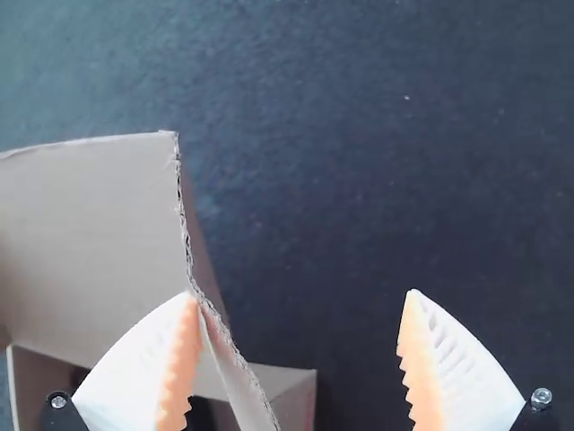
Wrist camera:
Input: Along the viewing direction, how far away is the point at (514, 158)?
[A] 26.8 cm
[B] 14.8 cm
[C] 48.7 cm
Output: [A] 26.8 cm
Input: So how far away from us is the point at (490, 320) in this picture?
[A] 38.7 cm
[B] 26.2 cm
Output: [B] 26.2 cm
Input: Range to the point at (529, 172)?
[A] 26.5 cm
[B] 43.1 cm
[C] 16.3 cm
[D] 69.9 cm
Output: [A] 26.5 cm
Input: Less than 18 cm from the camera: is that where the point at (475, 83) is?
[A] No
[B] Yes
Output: [A] No
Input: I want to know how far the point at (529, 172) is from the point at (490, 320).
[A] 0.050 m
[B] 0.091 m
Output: [B] 0.091 m
